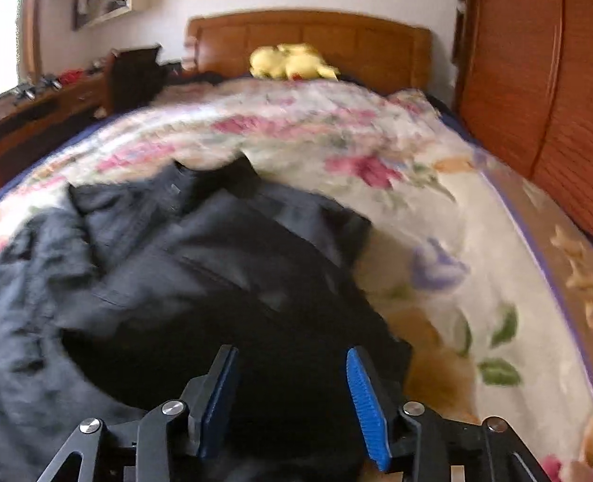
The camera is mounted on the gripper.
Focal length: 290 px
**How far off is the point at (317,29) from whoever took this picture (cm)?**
I'd say 119.0 cm.

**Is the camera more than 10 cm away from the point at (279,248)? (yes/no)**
yes

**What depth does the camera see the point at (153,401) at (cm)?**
12.6 cm or so.

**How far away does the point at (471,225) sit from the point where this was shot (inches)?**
About 13.0 in.

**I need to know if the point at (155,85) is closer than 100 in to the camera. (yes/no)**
yes

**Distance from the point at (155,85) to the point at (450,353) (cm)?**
Around 164.0 cm, point to point.

